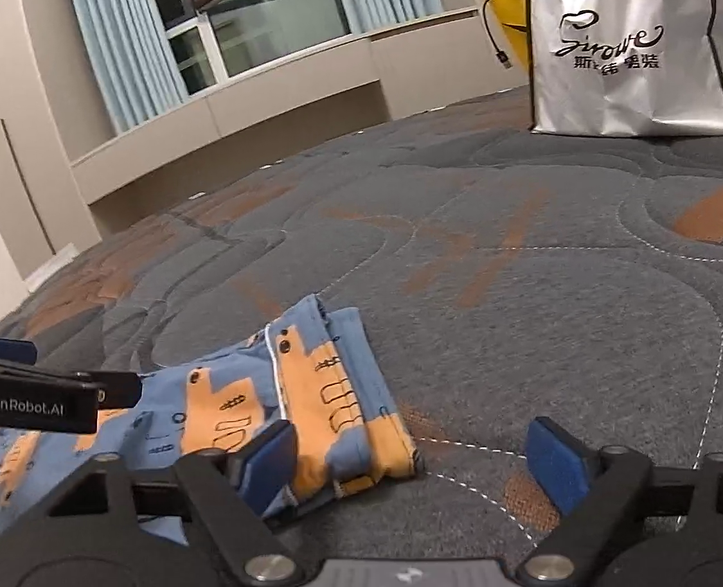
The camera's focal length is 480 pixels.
<question>Does the spot at pixel x=279, y=105 fall at a range of less than 290 centimetres from the camera? Reply YES or NO.</question>
<answer>YES</answer>
<question>Need depth of the spot at pixel x=82, y=279 from the camera. [cm]</question>
<answer>Estimated at 89.6 centimetres.</answer>
<question>which of the spot at pixel x=75, y=252 and the spot at pixel x=572, y=305 does the camera see from farther away</question>
<answer>The spot at pixel x=75, y=252 is deeper.</answer>
<question>What is the depth value of the spot at pixel x=208, y=213 (cm)?</question>
<answer>The spot at pixel x=208, y=213 sits about 93.5 centimetres away.</answer>
<question>How far into the scene is the spot at pixel x=418, y=9, counting from the camera (cm)?</question>
<answer>Somewhere near 199.9 centimetres.</answer>
<question>Find the distance between the spot at pixel x=670, y=498 and the camera. [cm]</question>
<answer>Estimated at 7.2 centimetres.</answer>
